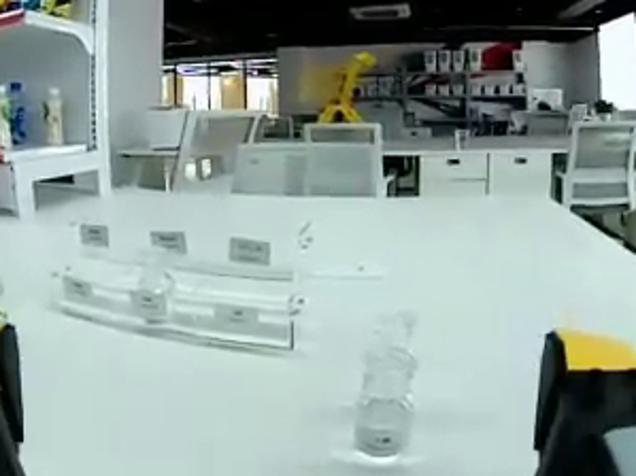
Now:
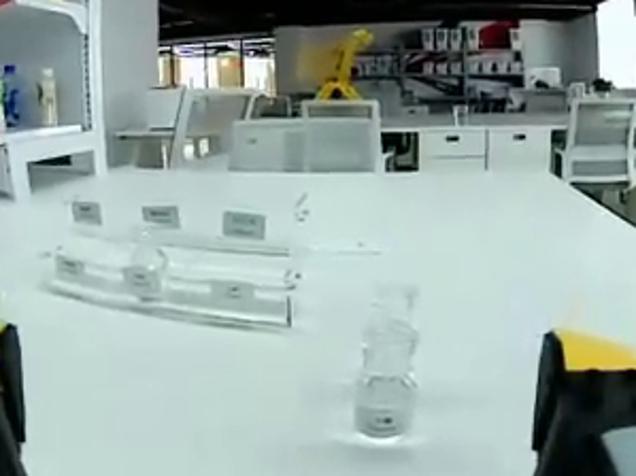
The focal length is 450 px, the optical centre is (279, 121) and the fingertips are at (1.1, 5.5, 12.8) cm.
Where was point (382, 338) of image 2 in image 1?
[382, 364]
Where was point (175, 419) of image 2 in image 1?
[181, 437]
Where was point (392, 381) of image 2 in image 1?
[391, 403]
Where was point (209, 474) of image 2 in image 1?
out of view
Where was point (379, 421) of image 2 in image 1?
[378, 441]
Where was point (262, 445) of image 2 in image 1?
[265, 462]
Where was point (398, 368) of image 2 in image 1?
[397, 391]
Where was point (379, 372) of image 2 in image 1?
[378, 395]
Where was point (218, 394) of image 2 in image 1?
[222, 413]
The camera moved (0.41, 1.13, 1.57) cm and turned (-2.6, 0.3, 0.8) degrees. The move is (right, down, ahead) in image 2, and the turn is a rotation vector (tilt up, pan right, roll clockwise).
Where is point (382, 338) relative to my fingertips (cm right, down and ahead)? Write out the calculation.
Match in image 1: (382, 364)
Lens distortion: too large to triangulate
Depth ≈ 25.9 cm
Right of the camera ≈ 6.6 cm
Down from the camera ≈ 13.9 cm
Offset = (right, down, depth) - fingertips = (6.6, 13.9, 25.9) - (1.1, 5.5, 12.8) = (5.5, 8.4, 13.1) cm
Is that point where the fingertips would close? no
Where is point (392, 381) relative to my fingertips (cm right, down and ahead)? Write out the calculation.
Match in image 1: (391, 403)
Lens distortion: too large to triangulate
Depth ≈ 25.2 cm
Right of the camera ≈ 7.4 cm
Down from the camera ≈ 17.0 cm
Offset = (right, down, depth) - fingertips = (7.4, 17.0, 25.2) - (1.1, 5.5, 12.8) = (6.3, 11.5, 12.4) cm
Is that point where the fingertips would close? no
